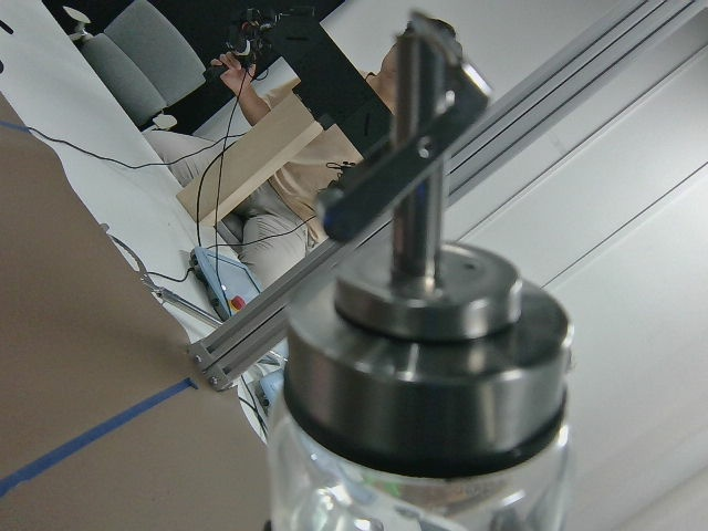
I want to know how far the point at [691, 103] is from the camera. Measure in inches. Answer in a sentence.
That's 93.0 inches.
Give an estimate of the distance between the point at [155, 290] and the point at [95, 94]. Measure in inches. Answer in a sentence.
My estimate is 29.4 inches.
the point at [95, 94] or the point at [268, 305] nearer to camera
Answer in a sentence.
It looks like the point at [268, 305] is nearer.
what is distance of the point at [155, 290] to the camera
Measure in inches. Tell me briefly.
Maybe 33.4 inches.
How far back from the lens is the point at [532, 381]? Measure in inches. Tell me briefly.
Estimated at 7.6 inches.
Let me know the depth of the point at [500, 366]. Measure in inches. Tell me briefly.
Estimated at 7.5 inches.
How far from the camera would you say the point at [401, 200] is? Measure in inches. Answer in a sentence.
It's 8.1 inches away.
